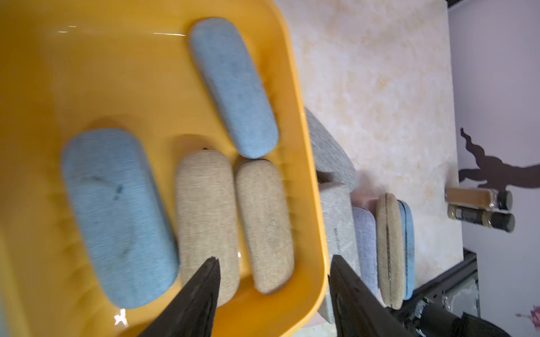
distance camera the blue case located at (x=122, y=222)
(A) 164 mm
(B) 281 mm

A

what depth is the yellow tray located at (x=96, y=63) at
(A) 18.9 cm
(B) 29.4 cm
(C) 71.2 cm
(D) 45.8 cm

A

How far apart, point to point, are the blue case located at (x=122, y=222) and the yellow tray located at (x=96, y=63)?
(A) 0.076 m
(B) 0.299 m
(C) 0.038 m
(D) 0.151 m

D

